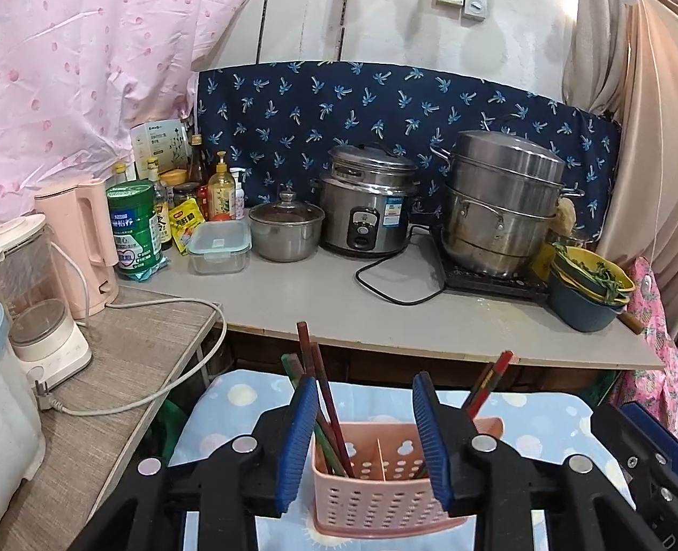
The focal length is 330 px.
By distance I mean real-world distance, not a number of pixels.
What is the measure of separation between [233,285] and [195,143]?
19.19 inches

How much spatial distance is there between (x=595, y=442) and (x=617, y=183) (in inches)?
33.23

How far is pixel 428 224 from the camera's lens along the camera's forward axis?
1.088m

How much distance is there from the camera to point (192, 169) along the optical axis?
2.924ft

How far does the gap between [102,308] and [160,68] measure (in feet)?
2.203

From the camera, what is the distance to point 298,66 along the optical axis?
2.840 ft

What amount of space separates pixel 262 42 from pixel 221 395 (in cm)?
110.1

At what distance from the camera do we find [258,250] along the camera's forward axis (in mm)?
799

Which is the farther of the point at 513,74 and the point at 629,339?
the point at 513,74

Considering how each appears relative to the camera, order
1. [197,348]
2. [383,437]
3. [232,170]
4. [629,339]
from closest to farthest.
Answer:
1. [383,437]
2. [197,348]
3. [629,339]
4. [232,170]

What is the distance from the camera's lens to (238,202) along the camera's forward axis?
37.11 inches

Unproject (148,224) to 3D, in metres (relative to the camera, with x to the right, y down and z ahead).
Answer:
(-0.421, -0.116, 0.635)

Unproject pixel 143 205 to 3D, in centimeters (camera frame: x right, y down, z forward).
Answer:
(-41.8, -15.3, 60.5)

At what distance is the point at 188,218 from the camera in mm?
828

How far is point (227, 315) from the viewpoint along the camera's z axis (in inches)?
23.10

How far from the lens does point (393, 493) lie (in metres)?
0.231

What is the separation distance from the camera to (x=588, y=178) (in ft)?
2.623

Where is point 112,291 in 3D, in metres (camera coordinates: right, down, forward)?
(-0.449, 0.024, 0.539)

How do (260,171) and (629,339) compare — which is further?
(260,171)

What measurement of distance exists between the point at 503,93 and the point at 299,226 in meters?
0.745

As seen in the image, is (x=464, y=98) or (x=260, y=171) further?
(x=260, y=171)

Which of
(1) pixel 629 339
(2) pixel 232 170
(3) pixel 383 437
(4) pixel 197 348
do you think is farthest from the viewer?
(2) pixel 232 170

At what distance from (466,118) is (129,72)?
97.5 centimetres
